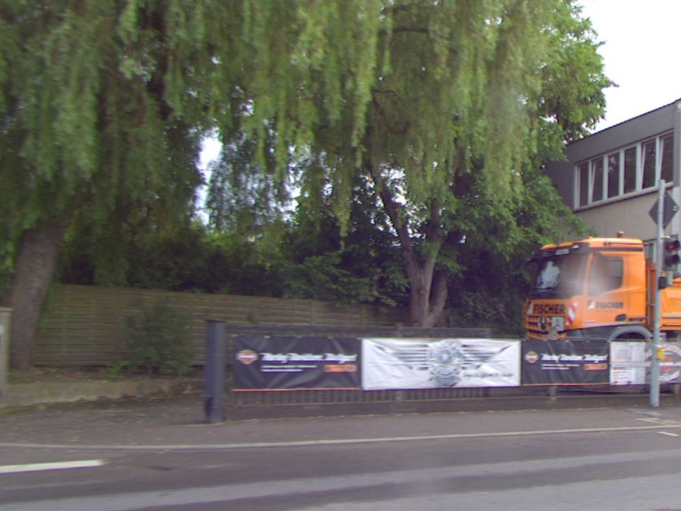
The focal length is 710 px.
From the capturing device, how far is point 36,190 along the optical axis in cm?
1414

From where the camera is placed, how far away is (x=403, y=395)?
14106 mm

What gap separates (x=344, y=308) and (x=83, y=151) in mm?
10955

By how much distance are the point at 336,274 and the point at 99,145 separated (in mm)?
10860

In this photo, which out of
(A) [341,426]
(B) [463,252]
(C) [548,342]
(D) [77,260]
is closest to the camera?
(A) [341,426]

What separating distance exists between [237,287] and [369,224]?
15.3 ft

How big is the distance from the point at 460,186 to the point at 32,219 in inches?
525

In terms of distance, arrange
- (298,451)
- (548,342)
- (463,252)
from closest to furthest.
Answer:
1. (298,451)
2. (548,342)
3. (463,252)

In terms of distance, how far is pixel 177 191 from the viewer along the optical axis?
1707 centimetres

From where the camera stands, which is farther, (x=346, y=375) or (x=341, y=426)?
(x=346, y=375)

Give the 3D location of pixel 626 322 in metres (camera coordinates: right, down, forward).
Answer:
(6.24, 1.37, 14.74)

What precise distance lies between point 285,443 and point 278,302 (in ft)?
38.4

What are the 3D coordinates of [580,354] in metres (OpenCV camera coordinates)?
(4.52, 1.76, 12.74)

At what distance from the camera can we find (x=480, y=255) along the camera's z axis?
2618cm

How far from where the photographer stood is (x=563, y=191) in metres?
26.2

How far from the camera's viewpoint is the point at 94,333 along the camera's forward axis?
687 inches

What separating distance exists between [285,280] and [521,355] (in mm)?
9875

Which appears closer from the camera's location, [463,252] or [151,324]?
[151,324]

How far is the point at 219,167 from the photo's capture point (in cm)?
1763

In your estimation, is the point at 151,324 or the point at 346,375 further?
the point at 151,324

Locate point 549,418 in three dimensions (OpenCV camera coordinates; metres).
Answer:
(3.29, 2.45, 10.65)

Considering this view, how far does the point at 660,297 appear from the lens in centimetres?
1491

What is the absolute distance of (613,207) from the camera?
23360mm
